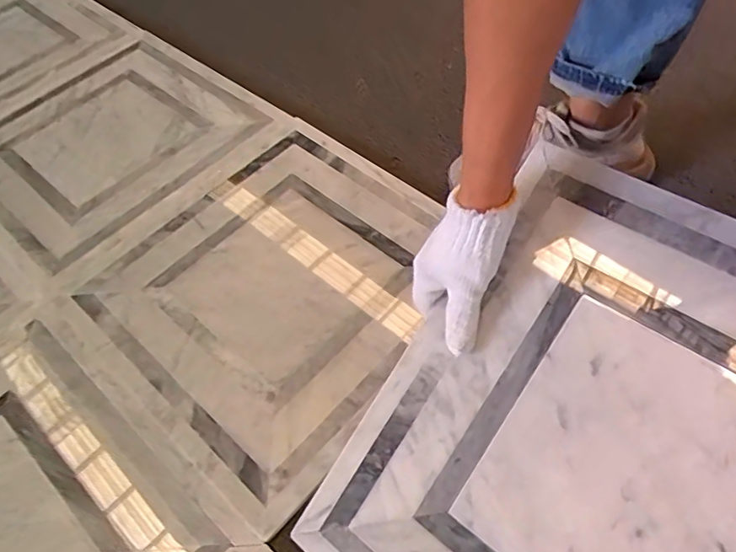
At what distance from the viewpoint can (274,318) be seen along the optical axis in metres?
0.635

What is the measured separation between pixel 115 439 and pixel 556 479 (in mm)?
421

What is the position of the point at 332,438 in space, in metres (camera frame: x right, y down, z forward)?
(-0.033, 0.157, 0.539)

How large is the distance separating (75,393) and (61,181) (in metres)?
0.336

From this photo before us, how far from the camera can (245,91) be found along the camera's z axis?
0.843 m

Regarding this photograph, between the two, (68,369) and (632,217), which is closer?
(632,217)

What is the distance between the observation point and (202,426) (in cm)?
56.3

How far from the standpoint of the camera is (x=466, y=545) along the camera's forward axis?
0.415 m

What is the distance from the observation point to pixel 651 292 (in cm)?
40.4

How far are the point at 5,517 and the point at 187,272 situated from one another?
29.5 centimetres

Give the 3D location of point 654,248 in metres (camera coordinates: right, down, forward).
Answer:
(0.217, -0.021, 0.412)

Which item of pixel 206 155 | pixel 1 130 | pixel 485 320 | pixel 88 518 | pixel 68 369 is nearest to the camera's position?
pixel 485 320

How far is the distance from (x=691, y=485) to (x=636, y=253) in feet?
0.549

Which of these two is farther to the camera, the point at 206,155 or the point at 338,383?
the point at 206,155

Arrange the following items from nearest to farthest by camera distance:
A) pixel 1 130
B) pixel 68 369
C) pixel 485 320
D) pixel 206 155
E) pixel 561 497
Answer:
pixel 561 497 → pixel 485 320 → pixel 68 369 → pixel 206 155 → pixel 1 130

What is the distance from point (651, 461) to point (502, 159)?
0.232m

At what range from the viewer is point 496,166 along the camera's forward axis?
382 mm

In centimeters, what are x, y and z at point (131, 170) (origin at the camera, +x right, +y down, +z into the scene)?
(-31.9, -14.2, 78.5)

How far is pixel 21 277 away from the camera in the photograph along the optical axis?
0.706 meters

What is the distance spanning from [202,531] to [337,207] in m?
0.386

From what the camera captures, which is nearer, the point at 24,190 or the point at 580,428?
the point at 580,428

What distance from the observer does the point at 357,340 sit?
59.7 cm

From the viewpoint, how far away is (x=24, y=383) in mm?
617
